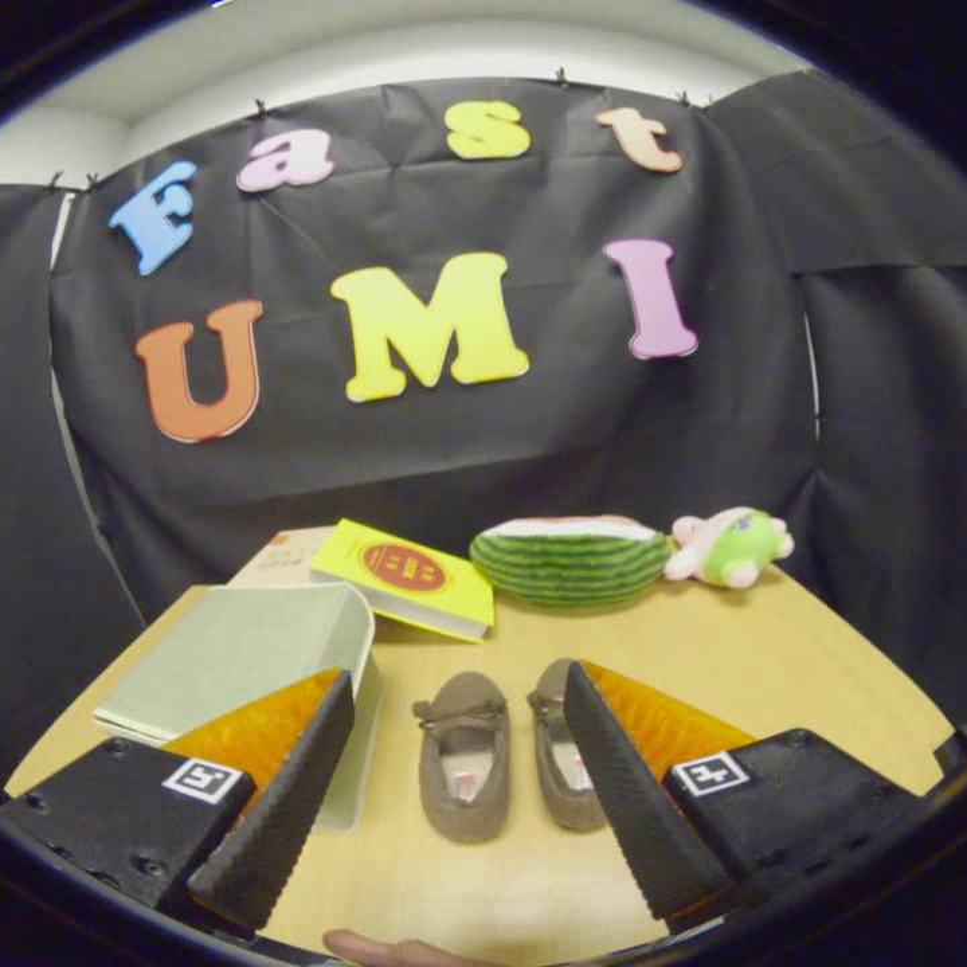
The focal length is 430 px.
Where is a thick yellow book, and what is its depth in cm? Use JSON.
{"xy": [425, 586], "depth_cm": 59.9}
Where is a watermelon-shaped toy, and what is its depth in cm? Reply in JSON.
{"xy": [563, 562], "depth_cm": 55.8}
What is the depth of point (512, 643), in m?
0.55
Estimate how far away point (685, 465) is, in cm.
81.6
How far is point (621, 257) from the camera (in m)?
0.71
